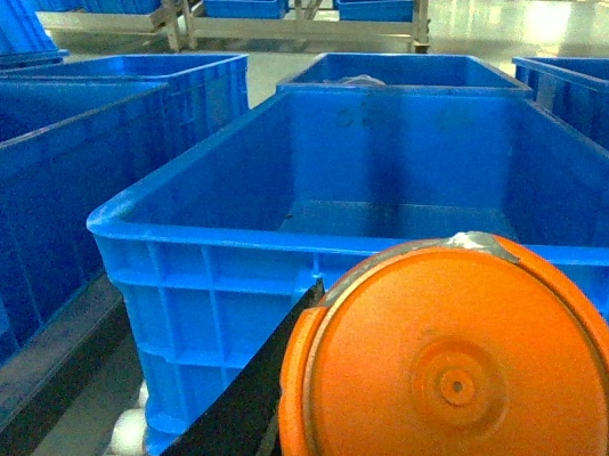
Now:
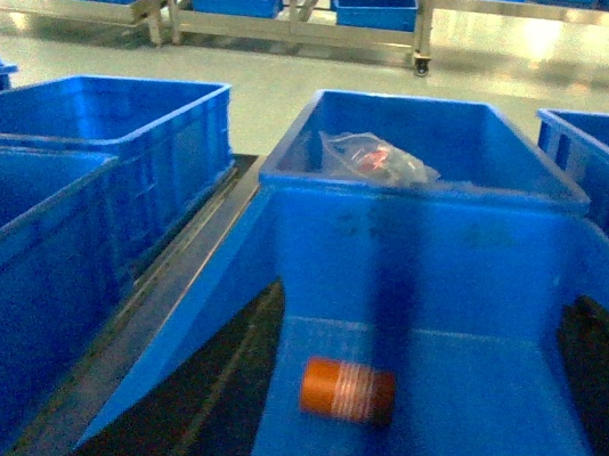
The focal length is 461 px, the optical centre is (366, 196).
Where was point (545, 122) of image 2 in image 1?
[519, 65]
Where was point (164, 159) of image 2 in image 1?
[199, 100]
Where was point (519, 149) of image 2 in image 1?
[490, 78]
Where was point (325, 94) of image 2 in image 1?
[328, 55]
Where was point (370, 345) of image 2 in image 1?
[369, 215]
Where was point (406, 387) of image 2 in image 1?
[396, 233]
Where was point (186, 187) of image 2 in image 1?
[216, 130]
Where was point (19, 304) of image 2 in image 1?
[113, 166]
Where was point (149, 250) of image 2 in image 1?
hidden
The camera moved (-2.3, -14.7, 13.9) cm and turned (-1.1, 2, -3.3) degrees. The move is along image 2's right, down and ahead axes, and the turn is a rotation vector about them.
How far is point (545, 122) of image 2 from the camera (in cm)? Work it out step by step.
Match in image 1: (519, 65)
Lens distortion: small
Without the rotation = (519, 65) rotated by (1.1, -2, 3.3) degrees = (510, 65)
Disparity in y = 65 - 122 = -57 px
Pixels from centre = 65 - 196 = -131 px
Depth = (focal length * move down - pixels from centre * move ahead) / disparity = (461 * (-14.7) - (-131) * 13.9) / (-57) = (-6776.7 - (-1820.9)) / (-57) = -4955.8 / (-57) = 86.9 cm
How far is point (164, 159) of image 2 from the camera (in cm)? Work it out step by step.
Match in image 1: (199, 100)
Lens distortion: small
Without the rotation = (199, 100) rotated by (1.1, -2, 3.3) degrees = (186, 79)
Disparity in y = 79 - 159 = -80 px
Pixels from centre = 79 - 196 = -117 px
Depth = (focal length * move down - pixels from centre * move ahead) / disparity = (461 * (-14.7) - (-117) * 13.9) / (-80) = (-6776.7 - (-1626.3)) / (-80) = -5150.4 / (-80) = 64.4 cm
